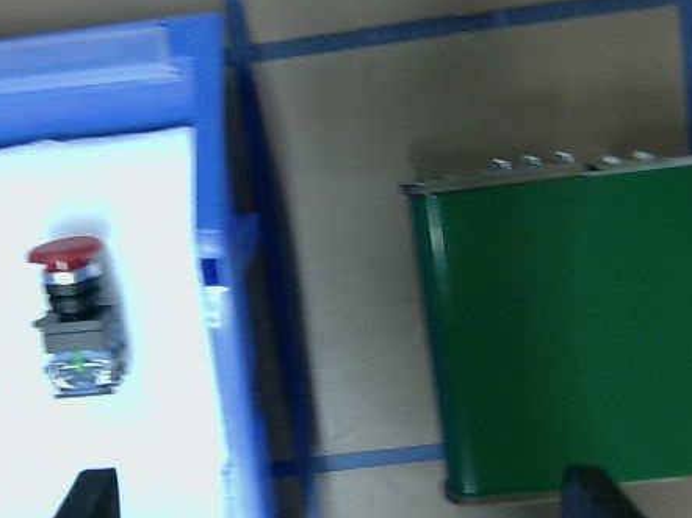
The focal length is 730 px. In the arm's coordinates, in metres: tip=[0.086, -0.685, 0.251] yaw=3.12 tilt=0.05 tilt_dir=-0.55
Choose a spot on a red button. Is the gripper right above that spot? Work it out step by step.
Red button: at (69, 254)
Going straight down, the gripper lands at: (337, 283)
Gap right in the picture: about -0.132 m
Gap up in the picture: about 0.027 m
Picture right, in the arm's axes = (cos(yaw), sin(yaw)) = (cos(3.12), sin(3.12)) = (-1.000, 0.022)
Picture up, in the arm's axes = (-sin(yaw), cos(yaw)) = (-0.022, -1.000)
Move = gap right * picture right + gap up * picture up = -0.132 * (-1.000, 0.022) + 0.027 * (-0.022, -1.000) = (0.131, -0.030) m
Goal = tip + move = (0.086, -0.685) + (0.131, -0.030) = (0.217, -0.715) m
Length of the move = sqrt(0.131^2 + (-0.030)^2) = 0.134 m
Lined up (within 0.02 m)? 0.134 >= 0.02, so no
